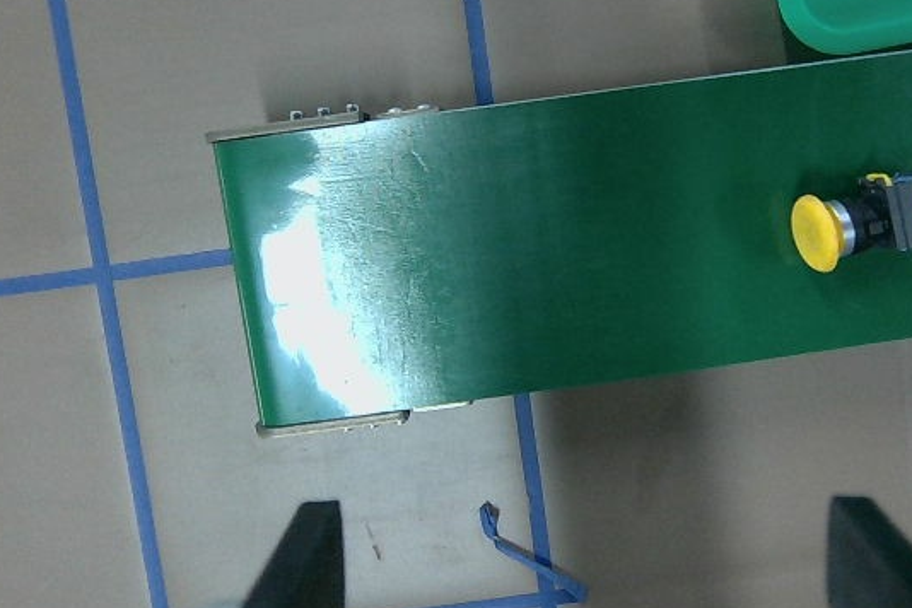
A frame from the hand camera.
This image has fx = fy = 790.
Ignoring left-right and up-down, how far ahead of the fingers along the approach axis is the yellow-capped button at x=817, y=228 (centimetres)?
That'd be 22.9 centimetres.
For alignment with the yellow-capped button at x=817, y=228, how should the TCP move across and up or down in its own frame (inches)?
Move 5.1 inches to the right and 1.2 inches up.
